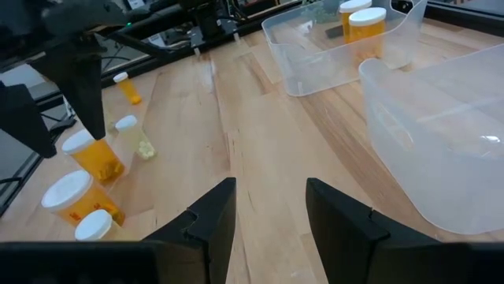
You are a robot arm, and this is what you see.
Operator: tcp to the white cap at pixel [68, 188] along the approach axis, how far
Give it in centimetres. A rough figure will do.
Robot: The forward distance from the fingertips along the approach axis to the white cap at pixel [68, 188] is 11 centimetres.
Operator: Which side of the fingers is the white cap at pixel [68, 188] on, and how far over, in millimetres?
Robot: The lateral move that lines the hand up with the white cap at pixel [68, 188] is 180 millimetres to the left.
